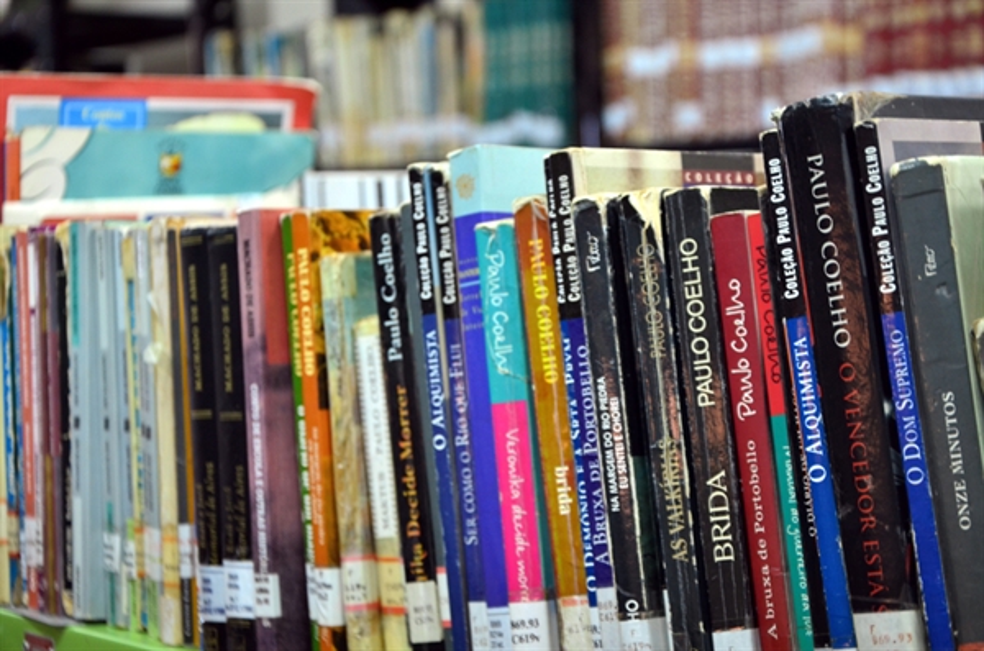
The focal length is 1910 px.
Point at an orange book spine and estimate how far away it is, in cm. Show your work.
Position in the image: (551, 420)
Endpoints: (528, 200), (578, 646)
Size in the image = sqrt((578 - 528)^2 + (646 - 200)^2) = 449 px
Real size ≈ 20.6 cm
Depth = focal length * real size / size in the image = 1910 * 20.6 / 449 = 87.6 cm
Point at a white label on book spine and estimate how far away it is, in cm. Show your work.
Position in the image: (423, 612)
Endpoints: (420, 581), (427, 641)
Size in the image = sqrt((427 - 420)^2 + (641 - 581)^2) = 60 px
Real size ≈ 3.0 cm
Depth = focal length * real size / size in the image = 1910 * 3.0 / 60 = 95.5 cm
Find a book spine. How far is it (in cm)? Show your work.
Position in the image: (850, 369)
Endpoints: (810, 104), (889, 630)
Size in the image = sqrt((889 - 810)^2 + (630 - 104)^2) = 532 px
Real size ≈ 21.4 cm
Depth = focal length * real size / size in the image = 1910 * 21.4 / 532 = 76.8 cm
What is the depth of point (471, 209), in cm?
90.3
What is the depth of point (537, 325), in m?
0.879
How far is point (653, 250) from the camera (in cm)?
82.6
